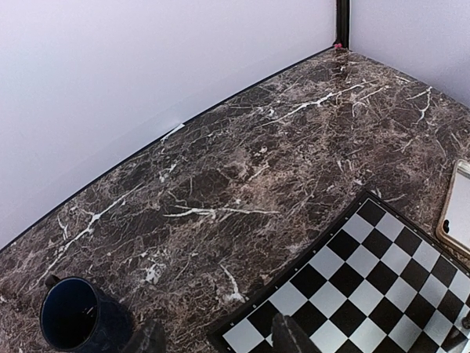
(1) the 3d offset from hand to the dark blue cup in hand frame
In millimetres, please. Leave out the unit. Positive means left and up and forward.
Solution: 178, -203, 141
